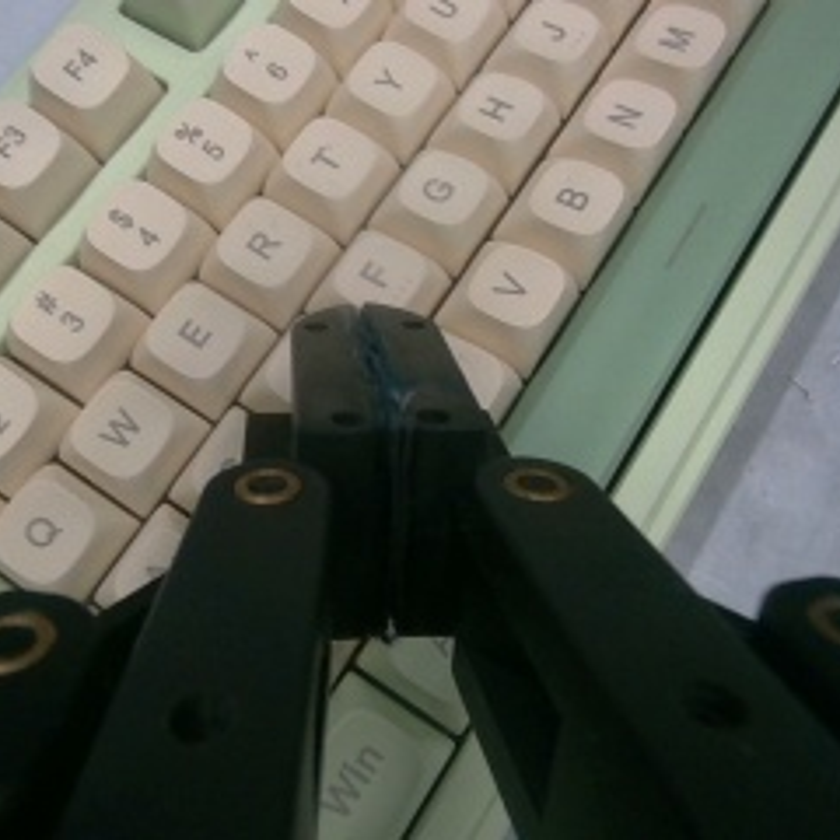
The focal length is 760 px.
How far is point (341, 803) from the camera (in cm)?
9.8
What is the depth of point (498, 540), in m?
0.07
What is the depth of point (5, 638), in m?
0.06
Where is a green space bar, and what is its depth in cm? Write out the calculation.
Pixel: (582, 411)
Endpoints: (648, 197), (741, 254)
Size in the image = sqrt((741 - 648)^2 + (254 - 197)^2) = 109 px
Actual size: about 1.7 cm
Depth = focal length * actual size / size in the image = 760 * 1.7 / 109 = 11.9 cm
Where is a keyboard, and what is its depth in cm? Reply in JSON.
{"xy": [561, 173], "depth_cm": 12.4}
